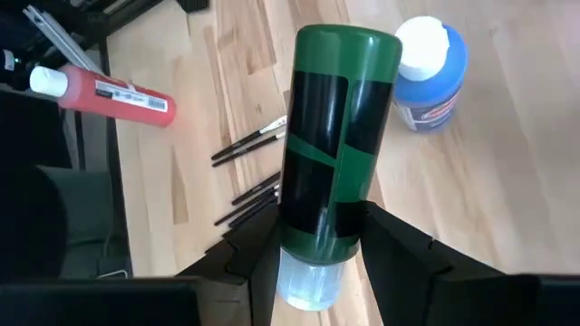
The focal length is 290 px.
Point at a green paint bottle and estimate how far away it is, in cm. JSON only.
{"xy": [347, 55], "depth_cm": 8.4}
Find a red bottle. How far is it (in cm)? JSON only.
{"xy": [89, 91], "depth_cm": 32.8}
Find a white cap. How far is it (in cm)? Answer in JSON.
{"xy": [49, 81], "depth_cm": 30.8}
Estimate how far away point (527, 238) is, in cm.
25.7
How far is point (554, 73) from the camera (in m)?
0.257
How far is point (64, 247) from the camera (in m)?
0.475
